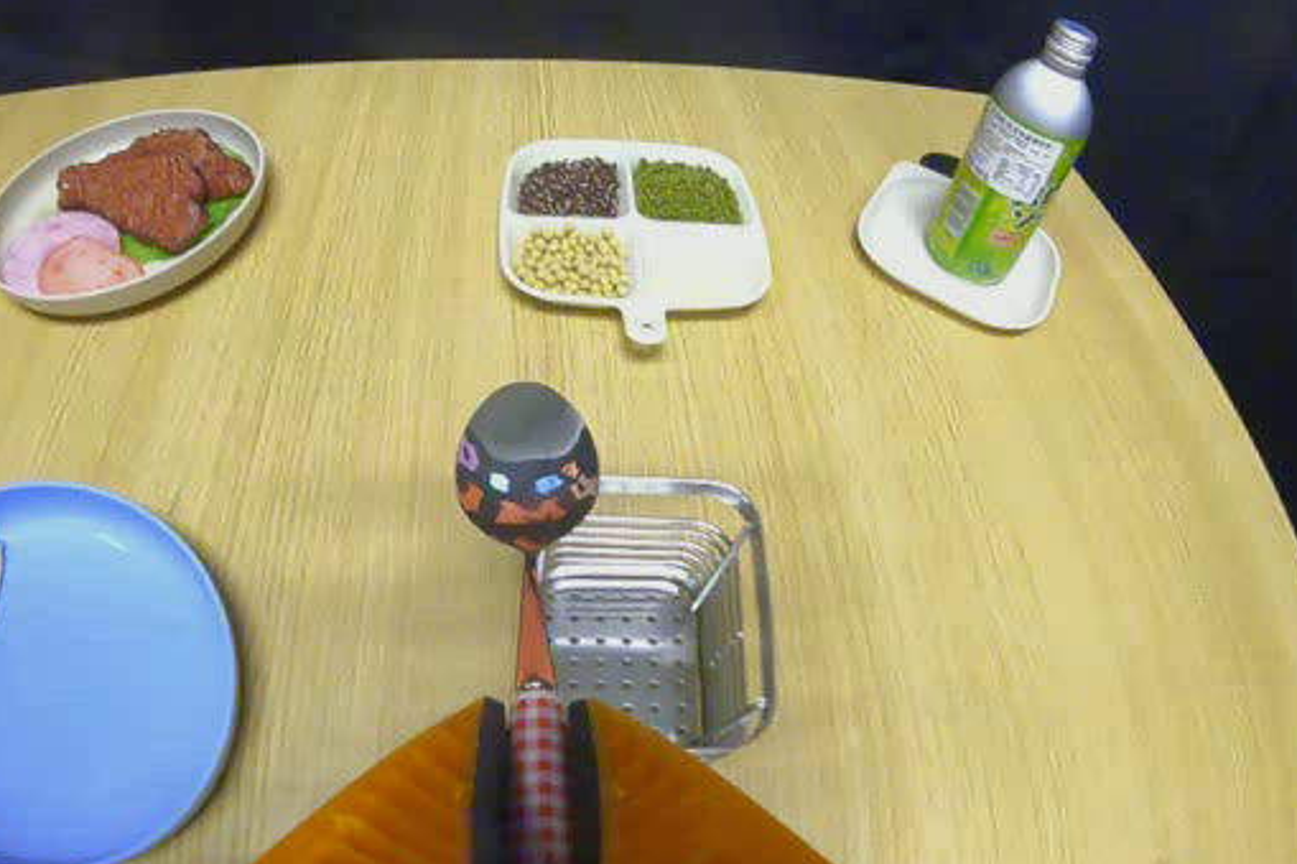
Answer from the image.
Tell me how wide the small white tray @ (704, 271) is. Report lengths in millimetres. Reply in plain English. Something like 148 millimetres.
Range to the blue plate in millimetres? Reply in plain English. 268 millimetres from the camera.
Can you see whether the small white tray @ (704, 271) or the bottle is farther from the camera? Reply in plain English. The small white tray is more distant.
